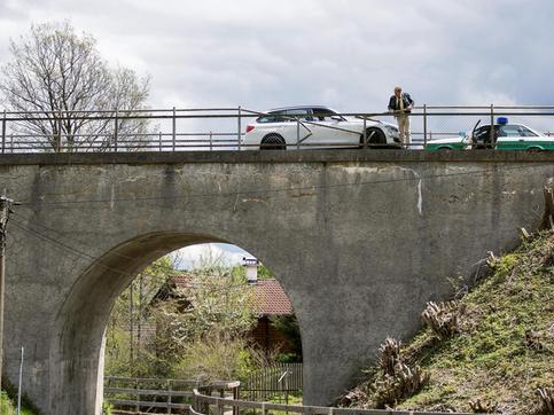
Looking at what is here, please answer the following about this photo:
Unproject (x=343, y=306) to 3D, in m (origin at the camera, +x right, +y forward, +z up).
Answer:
(1.47, 22.91, -2.19)

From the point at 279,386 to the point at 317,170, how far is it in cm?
1495

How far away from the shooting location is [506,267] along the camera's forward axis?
2228 centimetres

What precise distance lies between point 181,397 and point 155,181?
13442 millimetres

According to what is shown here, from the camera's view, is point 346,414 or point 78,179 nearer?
point 346,414

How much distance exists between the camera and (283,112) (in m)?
25.7

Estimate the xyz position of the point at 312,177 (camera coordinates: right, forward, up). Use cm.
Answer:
(81, 2355, 69)

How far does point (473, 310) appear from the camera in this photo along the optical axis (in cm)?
2143

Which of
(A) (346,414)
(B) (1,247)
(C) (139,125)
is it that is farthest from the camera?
(C) (139,125)

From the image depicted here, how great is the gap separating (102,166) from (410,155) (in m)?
7.16

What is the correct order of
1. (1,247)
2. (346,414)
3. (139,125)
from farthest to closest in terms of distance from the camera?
1. (139,125)
2. (1,247)
3. (346,414)

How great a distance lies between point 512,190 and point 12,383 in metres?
12.2

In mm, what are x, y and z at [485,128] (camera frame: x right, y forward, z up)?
(4971, 24640, 1871)

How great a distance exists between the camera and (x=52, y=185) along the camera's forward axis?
2464 centimetres

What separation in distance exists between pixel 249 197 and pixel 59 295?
4.97 m

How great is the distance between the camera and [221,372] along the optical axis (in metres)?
38.6

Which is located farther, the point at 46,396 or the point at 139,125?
the point at 139,125

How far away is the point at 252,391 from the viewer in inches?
1420

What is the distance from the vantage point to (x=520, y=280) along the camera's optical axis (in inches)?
854

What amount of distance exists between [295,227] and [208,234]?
2109 millimetres

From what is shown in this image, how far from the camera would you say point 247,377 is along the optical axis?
38137 mm

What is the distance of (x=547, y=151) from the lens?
23.5 metres

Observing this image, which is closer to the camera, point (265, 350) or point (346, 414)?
point (346, 414)
